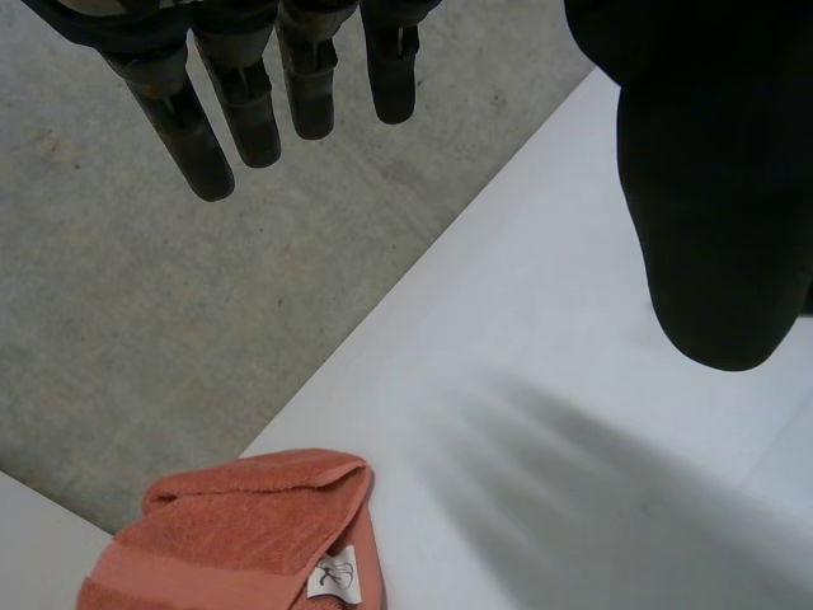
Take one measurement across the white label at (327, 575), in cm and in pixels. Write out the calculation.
Real size: about 2.8 cm
Edges: (310, 575), (357, 575)
Size in pixels = 357 - 310 = 47 px
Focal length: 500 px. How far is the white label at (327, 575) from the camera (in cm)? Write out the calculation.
Distance = focal length * real size / size in pixels = 500 * 2.8 / 47 = 29.8 cm
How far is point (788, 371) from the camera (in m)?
0.205
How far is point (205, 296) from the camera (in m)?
0.628
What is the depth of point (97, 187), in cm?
57.3
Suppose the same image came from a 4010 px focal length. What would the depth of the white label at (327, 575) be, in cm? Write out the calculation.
Distance = focal length * real size / size in pixels = 4010 * 2.8 / 47 = 238.9 cm
